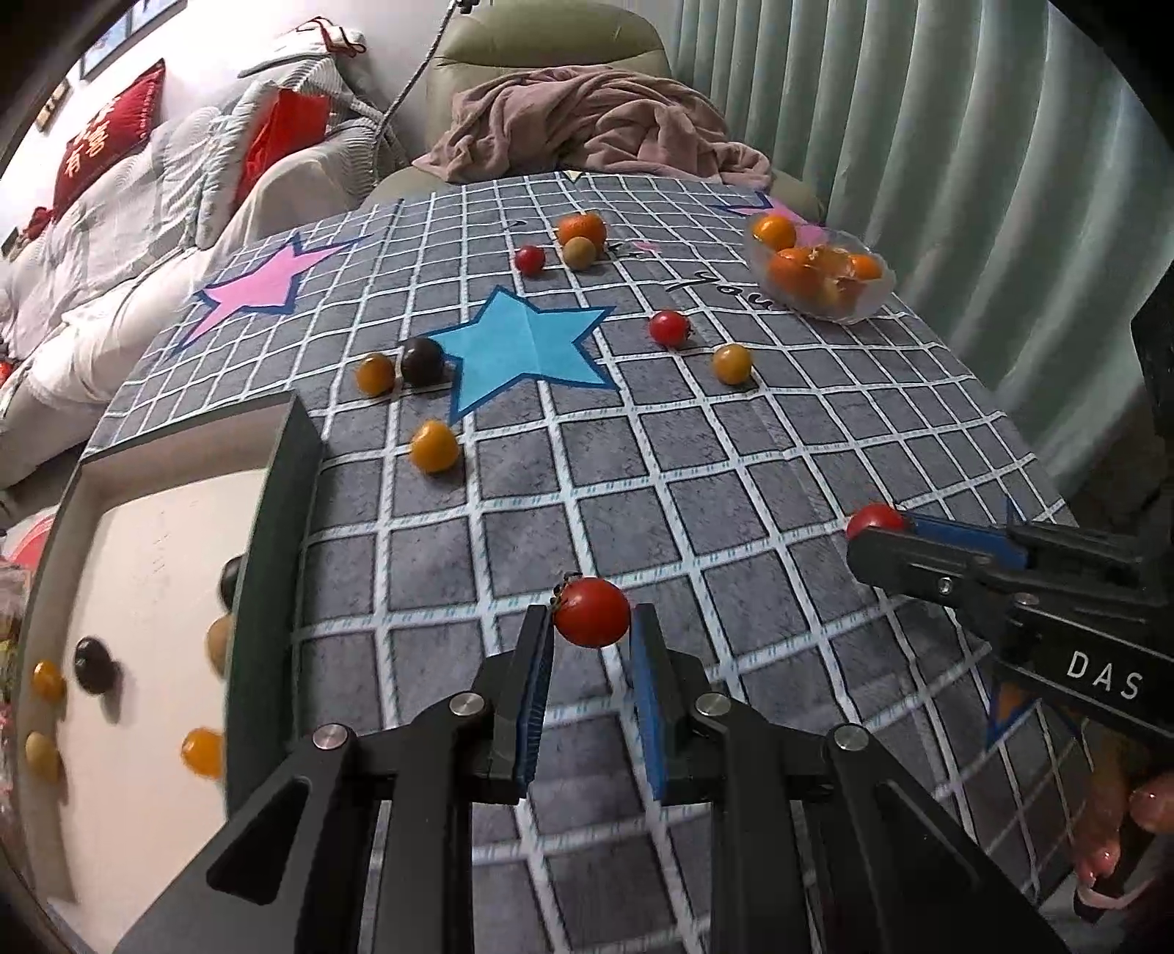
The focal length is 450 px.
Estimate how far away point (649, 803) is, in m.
0.118
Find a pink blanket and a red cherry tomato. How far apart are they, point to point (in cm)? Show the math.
Pink blanket: pixel (560, 117), depth ≈ 65.9 cm
Red cherry tomato: pixel (593, 614), depth ≈ 11.6 cm
Gap across the image ≈ 79.6 cm
Depth gap = 65.9 − 11.6 = 54.3 cm
Distance = √(gap across the image² + depth gap²) = √(79.6² + 54.3²) = 96.4 cm
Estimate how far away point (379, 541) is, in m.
0.169
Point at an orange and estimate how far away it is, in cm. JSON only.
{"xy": [585, 223], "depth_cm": 30.3}
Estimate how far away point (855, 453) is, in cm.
21.0
